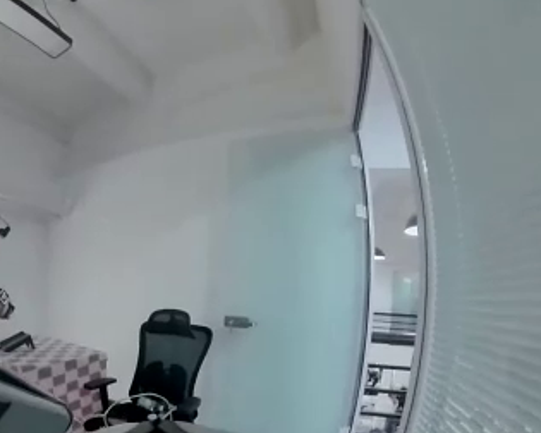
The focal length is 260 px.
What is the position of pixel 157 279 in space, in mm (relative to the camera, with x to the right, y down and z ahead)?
(-874, 474, 1882)

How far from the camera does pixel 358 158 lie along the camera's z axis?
6.533 ft

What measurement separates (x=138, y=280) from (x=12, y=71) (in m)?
2.580

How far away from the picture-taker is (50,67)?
1.990 m

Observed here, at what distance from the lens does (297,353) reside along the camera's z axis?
1.616m

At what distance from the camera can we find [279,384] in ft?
5.097

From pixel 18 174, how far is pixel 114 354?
86.48 inches

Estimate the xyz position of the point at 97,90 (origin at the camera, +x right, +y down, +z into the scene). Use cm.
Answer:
(-173.1, -153.7, 246.5)

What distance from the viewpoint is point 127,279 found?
1.923 m

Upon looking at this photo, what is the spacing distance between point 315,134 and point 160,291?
1.671 metres

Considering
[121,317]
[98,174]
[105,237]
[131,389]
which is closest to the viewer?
[131,389]

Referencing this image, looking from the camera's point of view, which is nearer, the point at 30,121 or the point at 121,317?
the point at 121,317

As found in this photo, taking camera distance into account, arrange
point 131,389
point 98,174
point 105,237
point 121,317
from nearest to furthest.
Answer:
point 131,389, point 121,317, point 105,237, point 98,174

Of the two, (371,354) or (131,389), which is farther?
(371,354)

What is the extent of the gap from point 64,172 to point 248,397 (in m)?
3.078

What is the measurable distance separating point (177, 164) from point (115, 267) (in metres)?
1.067

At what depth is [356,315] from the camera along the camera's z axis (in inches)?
65.93

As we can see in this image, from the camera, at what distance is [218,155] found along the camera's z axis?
2155 millimetres

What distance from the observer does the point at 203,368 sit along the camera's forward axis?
1.614 m

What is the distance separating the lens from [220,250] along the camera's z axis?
1.892 metres

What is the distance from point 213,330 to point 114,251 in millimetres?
1183

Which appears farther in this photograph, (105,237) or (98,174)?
(98,174)

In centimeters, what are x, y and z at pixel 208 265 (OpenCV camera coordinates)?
(-43.8, 34.8, 186.4)
